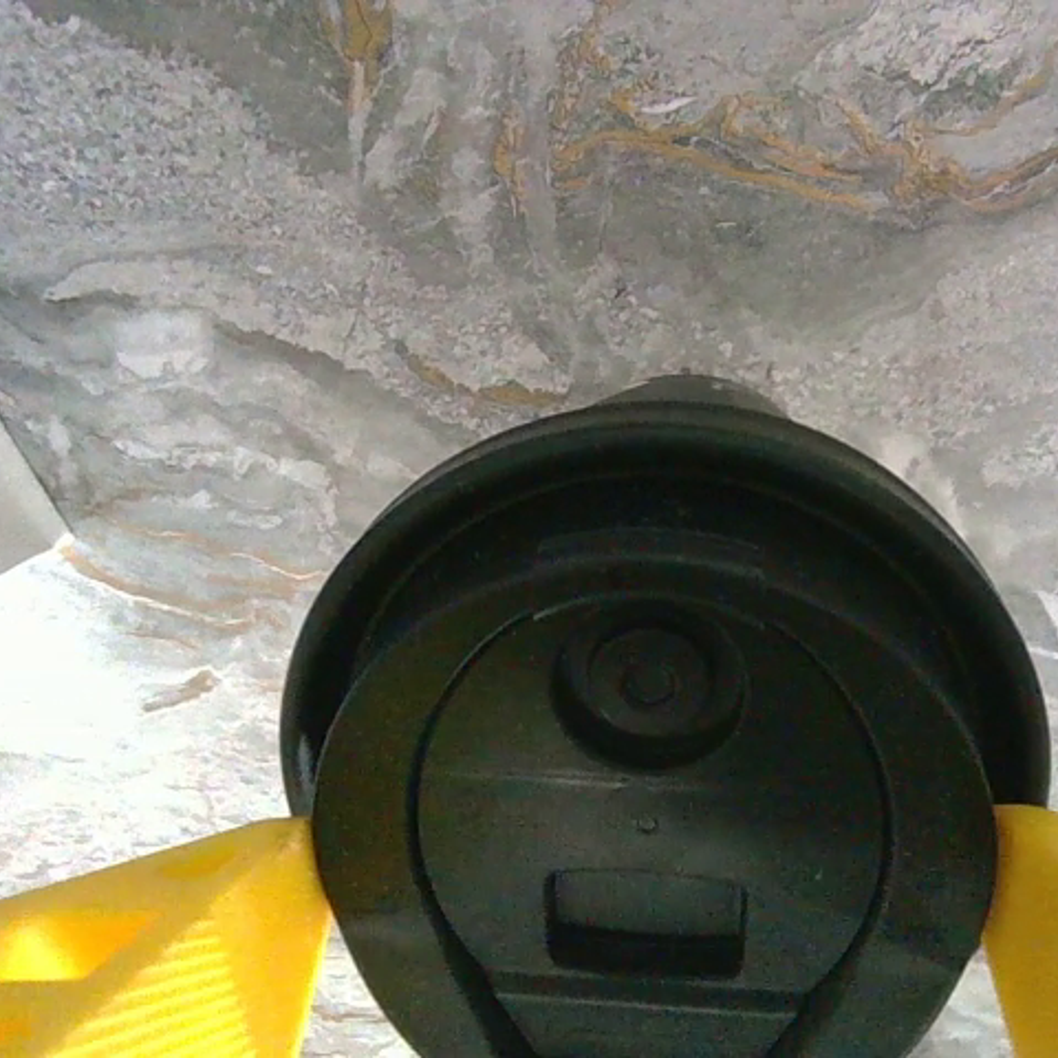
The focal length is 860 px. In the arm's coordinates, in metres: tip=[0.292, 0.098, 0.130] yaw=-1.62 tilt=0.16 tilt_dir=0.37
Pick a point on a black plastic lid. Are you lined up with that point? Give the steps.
Black plastic lid: at (651, 772)
Going straight down, the gripper lands at: (651, 855)
Offset right in the picture ≈ 0.000 m
Offset up in the picture ≈ 0.013 m
Picture right, in the arm's axes = (cos(yaw), sin(yaw)) = (cos(-1.62), sin(-1.62)) = (-0.049, -0.999)
Picture up, in the arm's axes = (-sin(yaw), cos(yaw)) = (0.999, -0.049)
Move = offset right · picture right + offset up · picture up = 0.000 · (-0.049, -0.999) + 0.013 · (0.999, -0.049) = (0.013, -0.001) m
New position = tip + move = (0.292, 0.098) + (0.013, -0.001) = (0.305, 0.097) m
Length of the move = √(0.013² + (-0.001)²) = 0.013 m
Lined up (within 0.02 m)? 0.013 < 0.02, so yes
